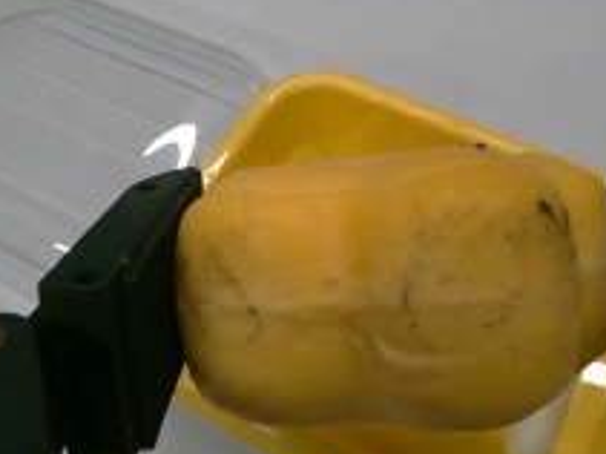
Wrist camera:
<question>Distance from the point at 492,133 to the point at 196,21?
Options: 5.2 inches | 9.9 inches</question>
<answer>5.2 inches</answer>
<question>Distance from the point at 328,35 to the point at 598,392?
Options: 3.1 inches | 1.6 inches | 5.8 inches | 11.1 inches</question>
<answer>5.8 inches</answer>
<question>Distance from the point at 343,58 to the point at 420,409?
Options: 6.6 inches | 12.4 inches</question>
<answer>6.6 inches</answer>
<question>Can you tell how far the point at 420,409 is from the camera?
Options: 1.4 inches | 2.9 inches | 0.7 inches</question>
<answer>2.9 inches</answer>
